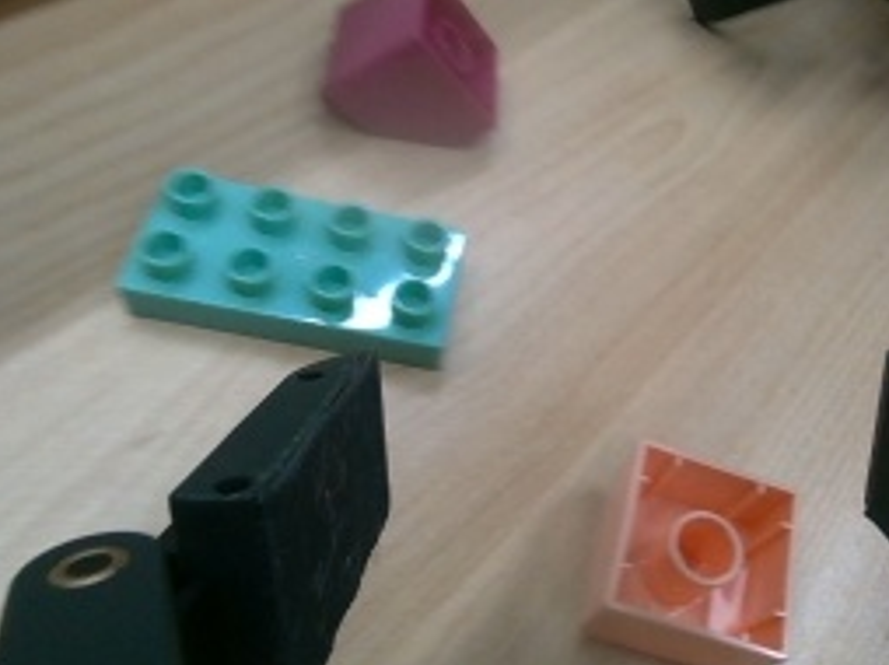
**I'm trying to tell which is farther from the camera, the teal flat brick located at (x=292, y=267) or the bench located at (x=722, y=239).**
The bench.

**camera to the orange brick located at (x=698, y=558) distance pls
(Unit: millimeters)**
136 millimeters.

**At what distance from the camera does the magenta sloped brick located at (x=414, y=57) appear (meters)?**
0.17 meters.

